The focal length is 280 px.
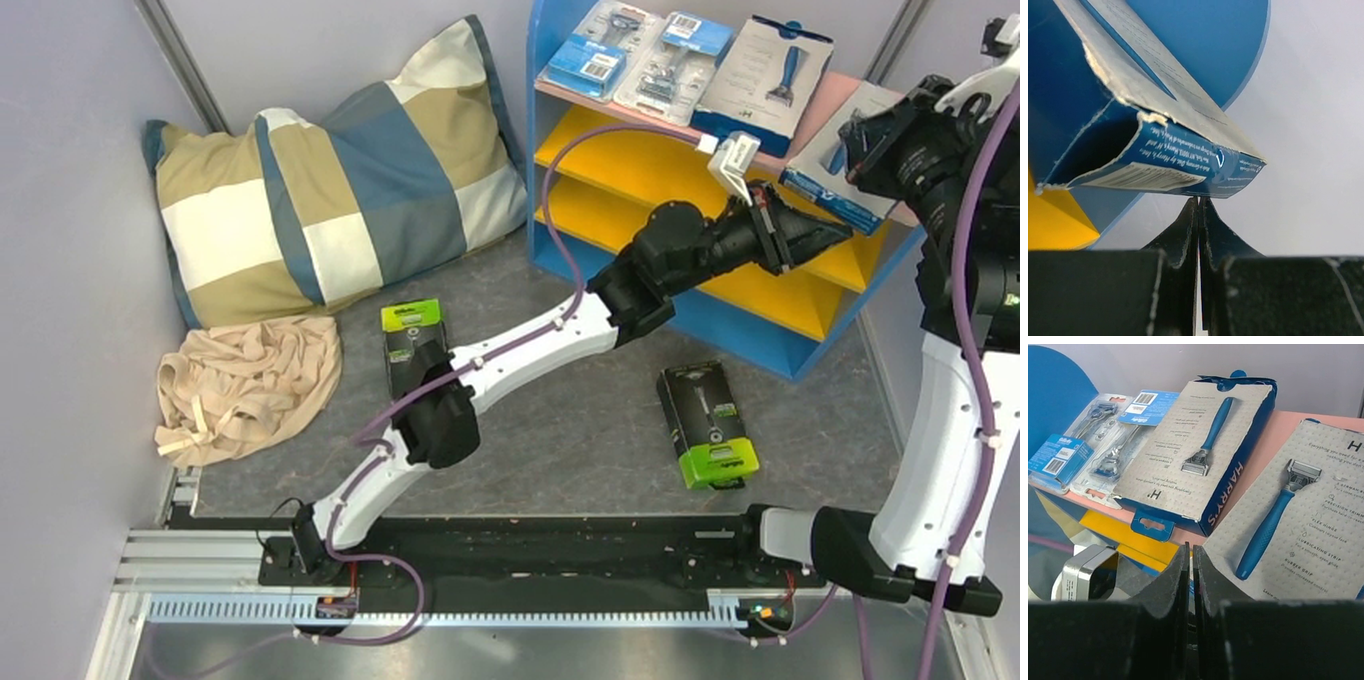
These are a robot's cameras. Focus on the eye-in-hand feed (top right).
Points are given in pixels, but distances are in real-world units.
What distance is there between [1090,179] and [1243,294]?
48 millimetres

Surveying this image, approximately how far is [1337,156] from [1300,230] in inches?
5.88

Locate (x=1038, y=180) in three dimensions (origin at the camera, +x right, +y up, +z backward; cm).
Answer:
(-3.6, -0.3, -6.3)

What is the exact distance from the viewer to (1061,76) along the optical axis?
0.200 ft

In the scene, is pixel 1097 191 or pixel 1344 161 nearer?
pixel 1097 191

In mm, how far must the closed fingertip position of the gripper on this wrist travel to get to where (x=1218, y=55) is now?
116

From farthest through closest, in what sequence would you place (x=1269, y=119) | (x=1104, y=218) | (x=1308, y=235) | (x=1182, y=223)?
(x=1308, y=235) > (x=1269, y=119) > (x=1104, y=218) > (x=1182, y=223)

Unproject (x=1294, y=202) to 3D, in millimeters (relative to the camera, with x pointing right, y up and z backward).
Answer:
(170, -60, -468)

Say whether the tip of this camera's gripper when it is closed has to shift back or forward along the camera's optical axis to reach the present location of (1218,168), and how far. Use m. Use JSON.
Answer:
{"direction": "back", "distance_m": 0.051}

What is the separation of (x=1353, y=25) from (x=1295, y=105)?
126mm

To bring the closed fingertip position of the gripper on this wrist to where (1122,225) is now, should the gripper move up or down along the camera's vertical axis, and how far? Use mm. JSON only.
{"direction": "down", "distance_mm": 83}

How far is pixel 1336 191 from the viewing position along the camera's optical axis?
18.10 inches

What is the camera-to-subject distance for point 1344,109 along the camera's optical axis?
408mm

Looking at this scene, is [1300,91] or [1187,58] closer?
[1187,58]

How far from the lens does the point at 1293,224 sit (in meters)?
0.487

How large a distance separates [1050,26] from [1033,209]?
0.647 ft

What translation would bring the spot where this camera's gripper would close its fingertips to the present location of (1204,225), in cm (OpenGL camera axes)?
(0.2, -0.2, 4.9)

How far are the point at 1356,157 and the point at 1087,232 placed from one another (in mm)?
412

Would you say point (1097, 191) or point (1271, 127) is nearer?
point (1097, 191)

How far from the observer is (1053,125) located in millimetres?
61

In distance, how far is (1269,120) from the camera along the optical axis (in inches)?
16.29

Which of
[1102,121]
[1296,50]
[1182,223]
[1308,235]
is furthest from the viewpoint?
[1308,235]

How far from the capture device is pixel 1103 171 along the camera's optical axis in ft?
0.212

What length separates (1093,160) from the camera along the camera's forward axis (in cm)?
6.3

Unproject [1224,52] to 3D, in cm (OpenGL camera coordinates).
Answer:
(2.1, 8.4, -19.9)

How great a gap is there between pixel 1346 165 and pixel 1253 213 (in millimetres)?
172

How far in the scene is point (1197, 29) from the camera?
0.205 meters
